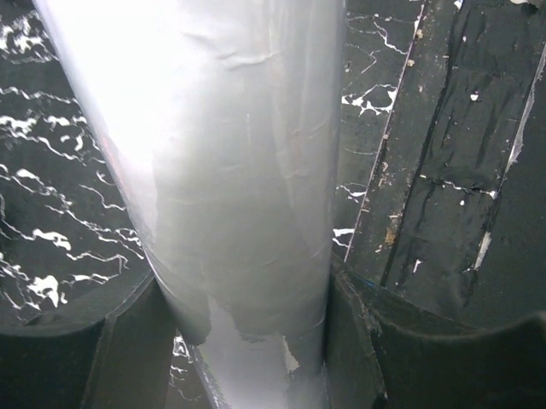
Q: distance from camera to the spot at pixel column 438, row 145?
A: approx. 323mm
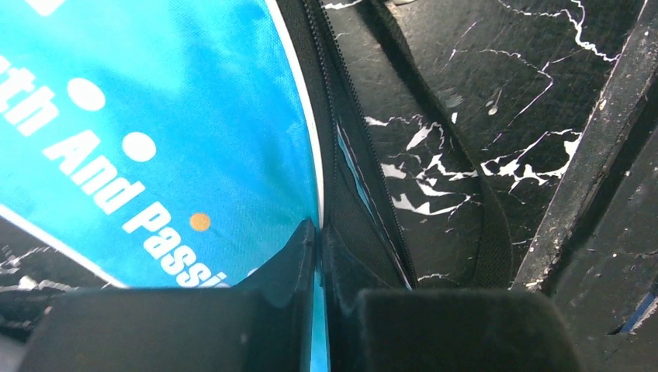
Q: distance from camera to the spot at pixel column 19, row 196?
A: approx. 127mm
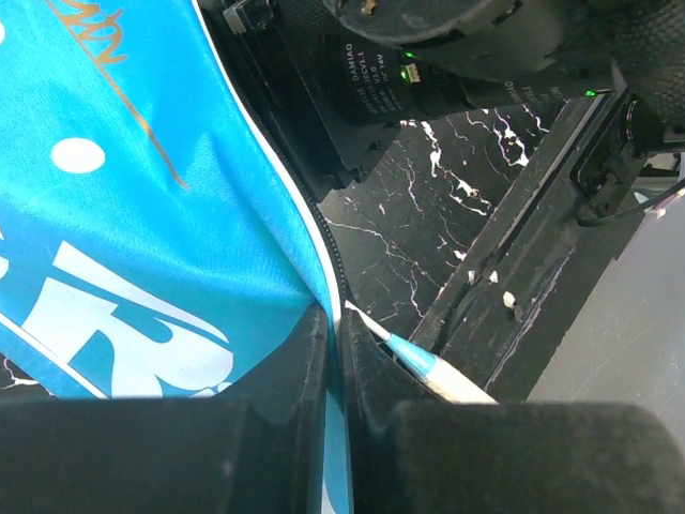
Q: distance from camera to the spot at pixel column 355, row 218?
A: approx. 349mm
